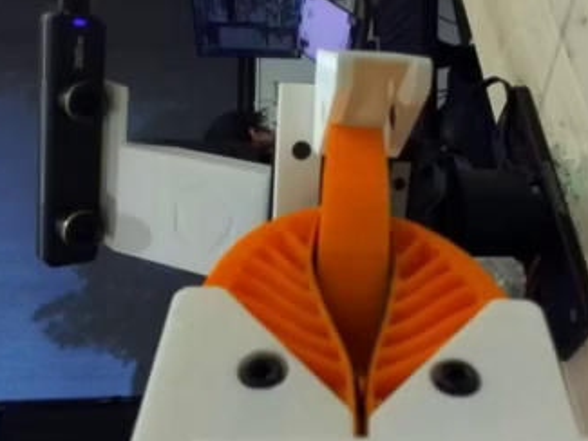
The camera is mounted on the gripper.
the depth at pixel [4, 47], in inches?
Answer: 83 in
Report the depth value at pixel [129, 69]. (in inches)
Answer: 84 in
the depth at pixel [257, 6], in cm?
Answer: 187 cm
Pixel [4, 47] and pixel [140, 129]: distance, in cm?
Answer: 48 cm
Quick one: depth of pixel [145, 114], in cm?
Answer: 213 cm
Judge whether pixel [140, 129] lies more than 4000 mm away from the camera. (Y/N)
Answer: N
